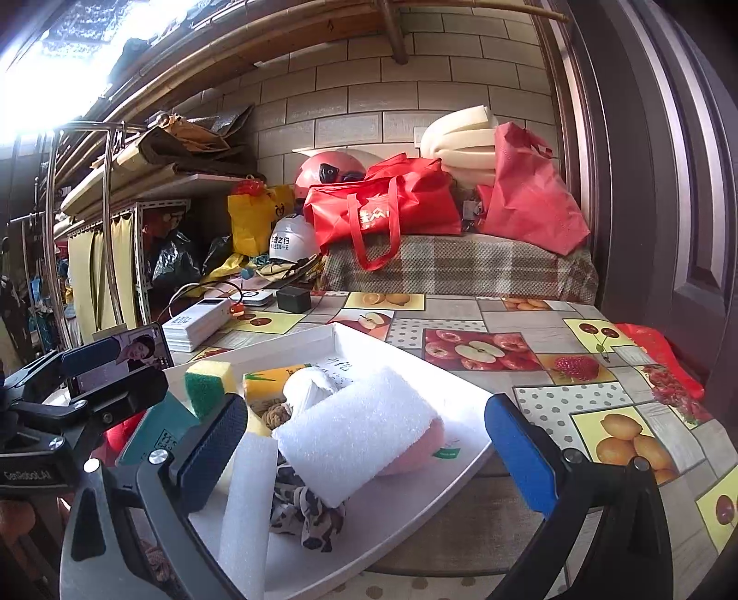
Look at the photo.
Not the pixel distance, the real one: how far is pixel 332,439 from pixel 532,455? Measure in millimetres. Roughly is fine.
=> 102
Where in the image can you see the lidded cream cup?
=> not in frame
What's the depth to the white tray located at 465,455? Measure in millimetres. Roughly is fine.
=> 196
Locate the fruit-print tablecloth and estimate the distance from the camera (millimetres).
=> 545,405, 243 mm
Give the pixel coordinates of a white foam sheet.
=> 356,431
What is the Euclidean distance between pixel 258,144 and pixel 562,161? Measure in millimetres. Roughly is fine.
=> 1190
